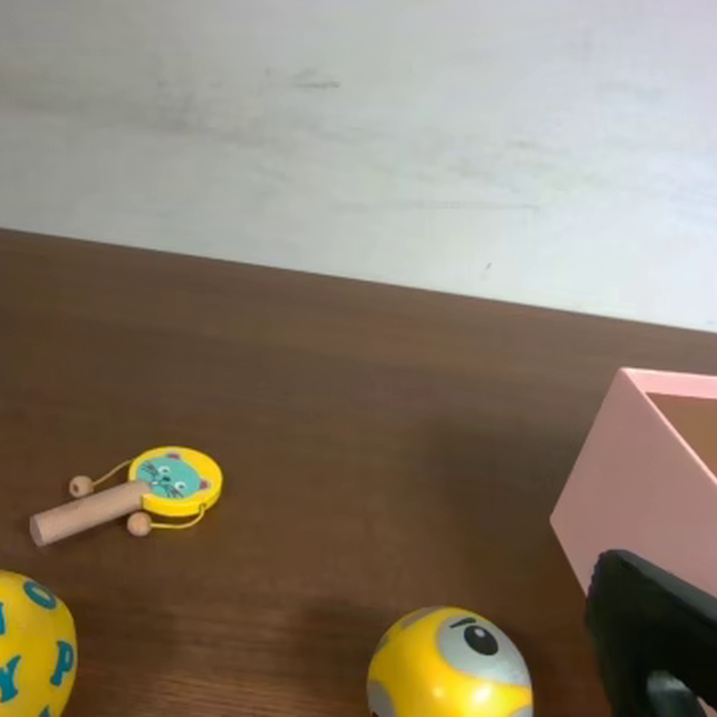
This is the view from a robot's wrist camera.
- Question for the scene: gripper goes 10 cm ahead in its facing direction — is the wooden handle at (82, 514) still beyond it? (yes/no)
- yes
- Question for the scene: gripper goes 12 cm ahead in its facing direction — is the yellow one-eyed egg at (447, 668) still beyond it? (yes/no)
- no
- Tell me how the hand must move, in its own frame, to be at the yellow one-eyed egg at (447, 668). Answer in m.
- The fingertips will meet the yellow one-eyed egg at (447, 668) after a gripper-frame move of 0.054 m right, 0.116 m down and 0.078 m forward.
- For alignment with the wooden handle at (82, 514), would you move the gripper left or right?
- Looks like left.
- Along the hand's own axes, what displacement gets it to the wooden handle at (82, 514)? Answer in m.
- In the end effector's own frame, reaching the wooden handle at (82, 514) takes a move of 0.097 m left, 0.129 m down and 0.173 m forward.
